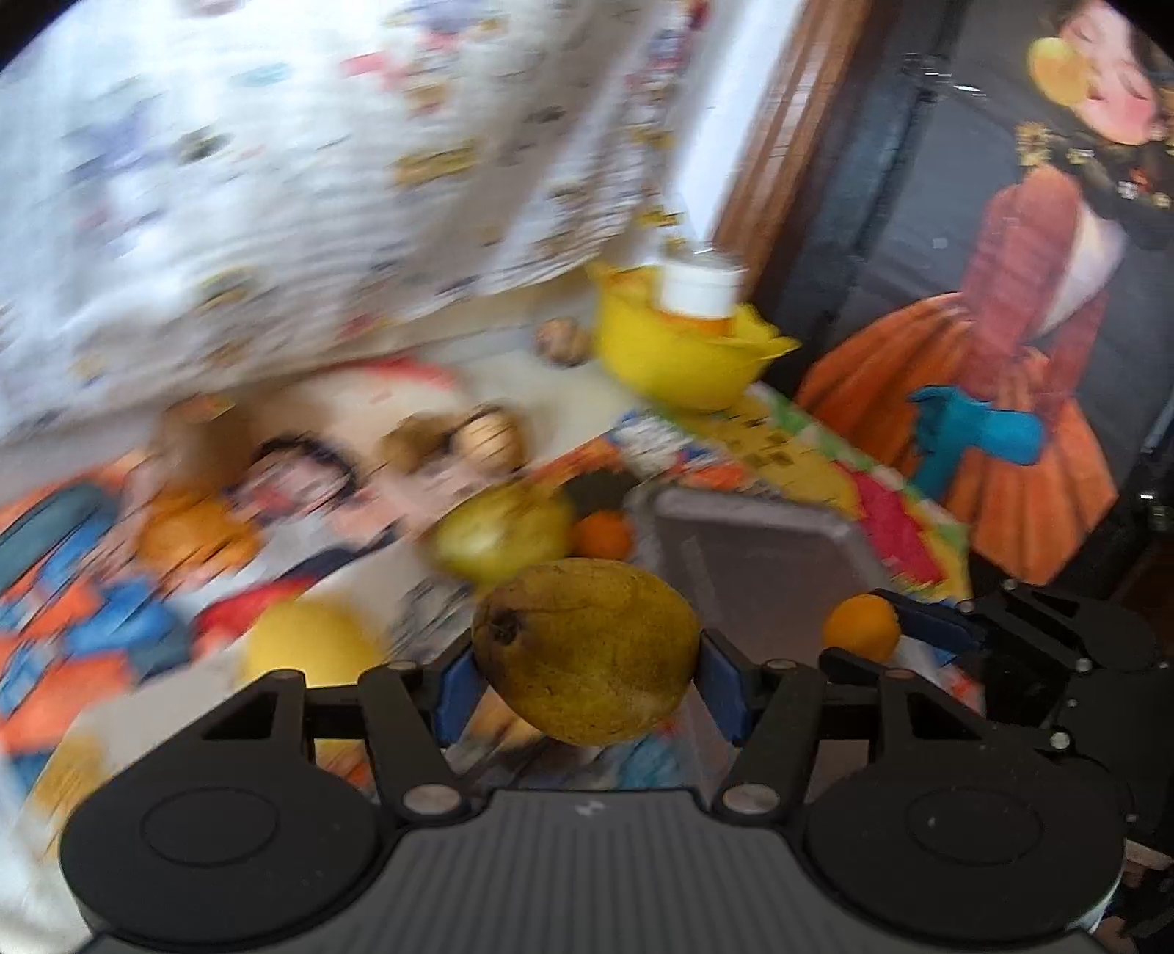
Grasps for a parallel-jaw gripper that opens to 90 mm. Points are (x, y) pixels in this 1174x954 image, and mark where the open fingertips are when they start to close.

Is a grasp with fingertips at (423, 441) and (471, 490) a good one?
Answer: No

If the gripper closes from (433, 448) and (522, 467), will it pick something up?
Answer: No

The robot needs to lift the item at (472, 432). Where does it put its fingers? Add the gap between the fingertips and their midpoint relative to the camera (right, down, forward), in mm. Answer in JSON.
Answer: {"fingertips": [[445, 454], [536, 453]], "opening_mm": 65, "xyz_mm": [-65, -36, 351]}

